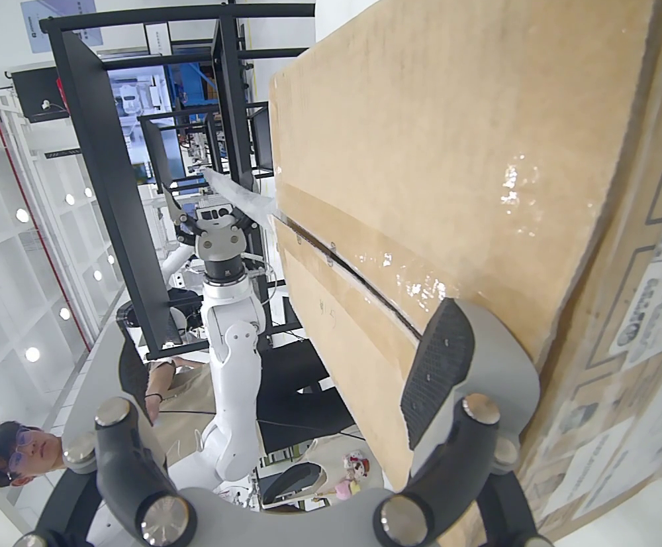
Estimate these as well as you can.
more distant of the box seen at column 449, row 138 / the point at column 248, row 170: the point at column 248, row 170
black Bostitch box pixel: not in view
